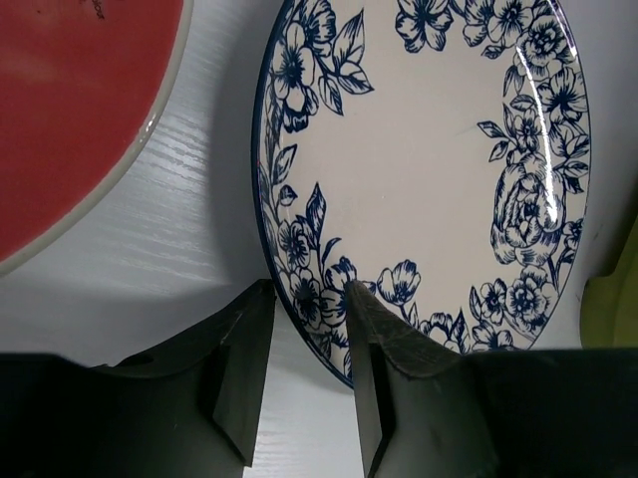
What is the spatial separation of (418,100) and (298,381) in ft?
0.437

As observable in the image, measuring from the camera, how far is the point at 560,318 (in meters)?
0.278

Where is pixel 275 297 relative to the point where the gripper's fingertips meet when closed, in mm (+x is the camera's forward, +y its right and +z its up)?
(0, -12, -4)

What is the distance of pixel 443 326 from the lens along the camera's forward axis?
194 mm

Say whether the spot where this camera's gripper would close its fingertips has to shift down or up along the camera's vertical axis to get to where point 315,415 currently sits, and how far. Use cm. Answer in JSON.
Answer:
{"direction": "down", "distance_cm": 5.7}

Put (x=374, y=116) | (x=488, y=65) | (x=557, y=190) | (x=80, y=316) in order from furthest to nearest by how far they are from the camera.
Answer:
(x=557, y=190), (x=488, y=65), (x=374, y=116), (x=80, y=316)

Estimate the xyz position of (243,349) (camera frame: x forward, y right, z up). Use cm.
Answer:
(9.9, -2.0, -2.6)

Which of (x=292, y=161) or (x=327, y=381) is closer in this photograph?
(x=292, y=161)

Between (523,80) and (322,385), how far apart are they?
19.1 centimetres

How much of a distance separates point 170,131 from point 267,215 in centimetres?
4.2

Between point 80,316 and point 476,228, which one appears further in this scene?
point 476,228

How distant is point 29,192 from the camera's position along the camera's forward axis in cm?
9.0

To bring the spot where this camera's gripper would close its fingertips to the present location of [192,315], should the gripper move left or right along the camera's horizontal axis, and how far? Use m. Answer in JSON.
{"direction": "left", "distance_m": 0.039}

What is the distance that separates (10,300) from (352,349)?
9.8 centimetres

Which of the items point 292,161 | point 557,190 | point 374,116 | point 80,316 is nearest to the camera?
point 80,316

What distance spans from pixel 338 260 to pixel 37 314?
0.101m

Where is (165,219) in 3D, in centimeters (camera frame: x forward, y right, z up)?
(12.8, -5.1, 0.8)

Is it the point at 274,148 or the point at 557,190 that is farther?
the point at 557,190

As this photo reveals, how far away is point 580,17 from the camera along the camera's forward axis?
25.7 centimetres

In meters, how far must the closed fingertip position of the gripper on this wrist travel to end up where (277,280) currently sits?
0.026

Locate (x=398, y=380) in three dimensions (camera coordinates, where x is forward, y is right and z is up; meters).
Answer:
(0.047, 0.009, -0.016)

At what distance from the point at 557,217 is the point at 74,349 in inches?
9.80

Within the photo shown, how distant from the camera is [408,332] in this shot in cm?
9.2

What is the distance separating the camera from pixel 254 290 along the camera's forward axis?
12.9 cm

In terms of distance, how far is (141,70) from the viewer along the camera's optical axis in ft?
0.324

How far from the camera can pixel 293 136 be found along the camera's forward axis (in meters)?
0.137

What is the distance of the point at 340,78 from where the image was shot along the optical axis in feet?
0.488
